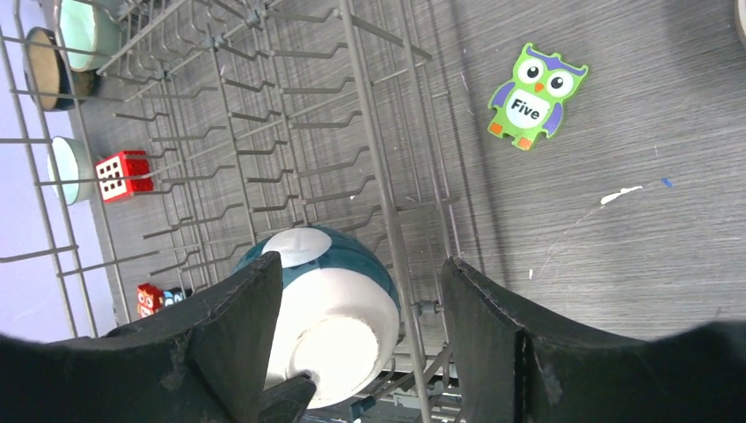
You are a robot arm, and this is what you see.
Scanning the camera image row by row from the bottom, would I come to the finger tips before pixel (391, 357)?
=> no
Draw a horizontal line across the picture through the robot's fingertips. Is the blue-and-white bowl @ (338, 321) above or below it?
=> below
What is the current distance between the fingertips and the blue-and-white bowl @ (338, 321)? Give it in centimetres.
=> approximately 6.6 cm
